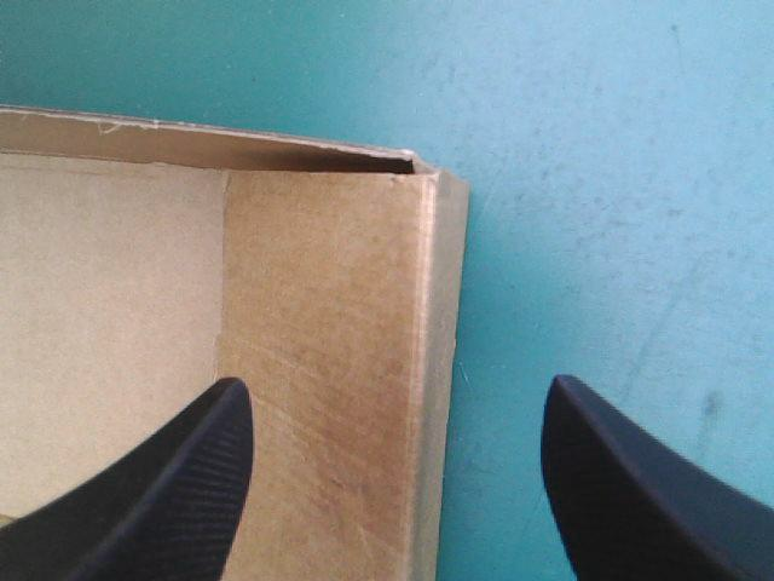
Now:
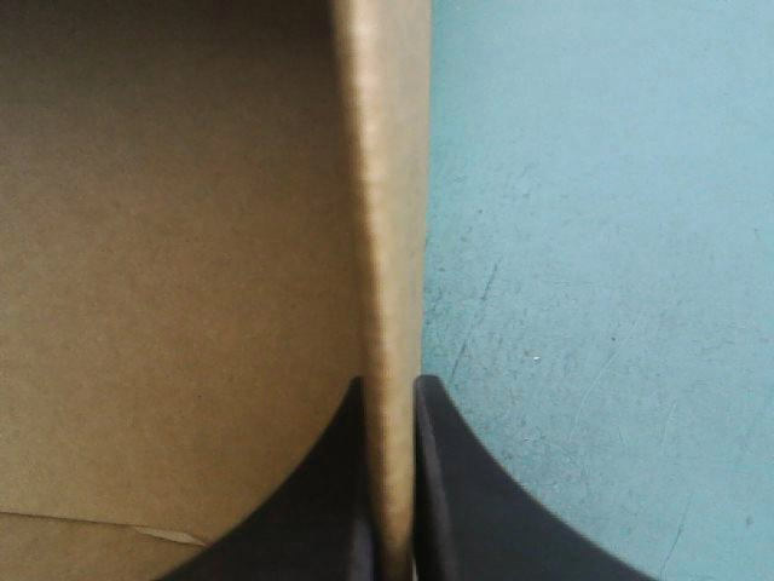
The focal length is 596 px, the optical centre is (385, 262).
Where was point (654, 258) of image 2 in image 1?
[503, 111]
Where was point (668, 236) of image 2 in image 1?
[523, 70]
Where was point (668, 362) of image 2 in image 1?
[523, 268]
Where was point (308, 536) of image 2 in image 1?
on the gripper
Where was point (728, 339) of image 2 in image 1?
[613, 220]
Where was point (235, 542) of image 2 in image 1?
on the gripper
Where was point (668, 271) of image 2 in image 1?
[523, 129]
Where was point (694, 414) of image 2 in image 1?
[560, 336]
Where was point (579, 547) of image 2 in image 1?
on the gripper
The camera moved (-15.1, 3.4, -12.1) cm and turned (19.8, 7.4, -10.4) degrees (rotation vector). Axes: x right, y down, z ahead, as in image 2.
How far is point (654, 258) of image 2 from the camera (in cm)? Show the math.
Same point in image 1: (503, 111)
Lens distortion: small
Without the rotation = (503, 111) rotated by (-19.8, -7.4, 10.4) degrees = (428, 336)
Disparity in x = 428 - 654 = -226 px
Pixels from centre = 428 - 385 = 43 px
Depth = (focal length * move right - pixels from centre * move ahead) / disparity = (596 * (-15.1) - 43 * (-12.1)) / (-226) = (-8999.6 - (-520.3)) / (-226) = -8479.3 / (-226) = 37.5 cm
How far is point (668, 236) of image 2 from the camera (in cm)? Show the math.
Same point in image 1: (523, 70)
Lens distortion: small
Without the rotation = (523, 70) rotated by (-19.8, -7.4, 10.4) degrees = (452, 302)
Disparity in x = 452 - 668 = -216 px
Pixels from centre = 452 - 385 = 67 px
Depth = (focal length * move right - pixels from centre * move ahead) / disparity = (596 * (-15.1) - 67 * (-12.1)) / (-216) = (-8999.6 - (-810.7)) / (-216) = -8188.9 / (-216) = 37.9 cm
